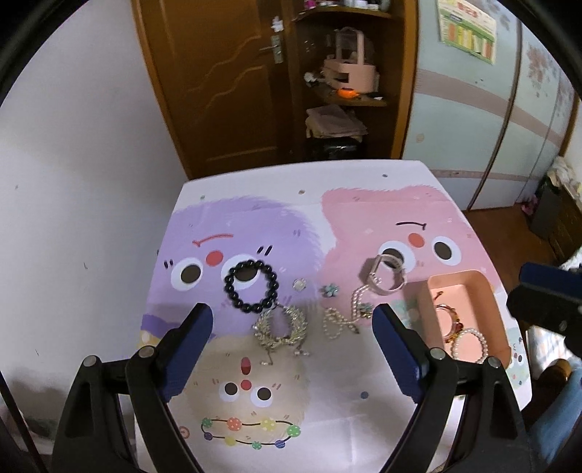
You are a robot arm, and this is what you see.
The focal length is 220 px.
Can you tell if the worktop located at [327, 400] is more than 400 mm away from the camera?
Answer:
no
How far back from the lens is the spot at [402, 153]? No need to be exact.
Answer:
90 cm
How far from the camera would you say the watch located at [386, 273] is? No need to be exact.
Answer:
34 cm
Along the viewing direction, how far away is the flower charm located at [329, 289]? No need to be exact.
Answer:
32 cm
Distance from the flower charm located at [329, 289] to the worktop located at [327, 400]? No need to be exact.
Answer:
16 cm
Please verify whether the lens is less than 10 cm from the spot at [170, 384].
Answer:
yes
